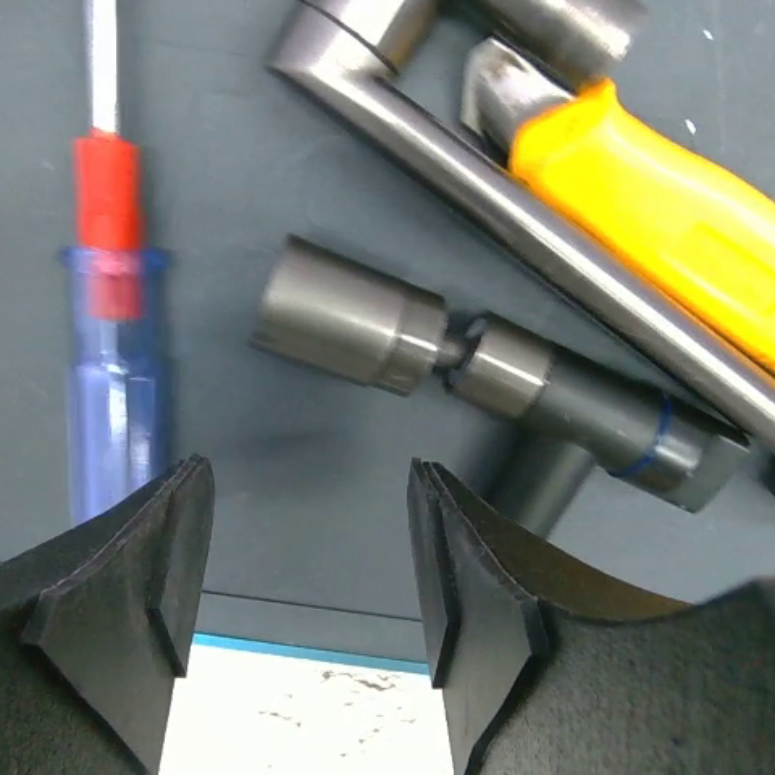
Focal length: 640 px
To get my fingers lined up with the screwdriver at x=115, y=275, which way and how far do I move sideways?
=> Probably 4.7 centimeters left.
How far past the fingertips, in the pointing direction, is the screwdriver at x=115, y=275?
=> 3.8 centimeters along the approach axis.
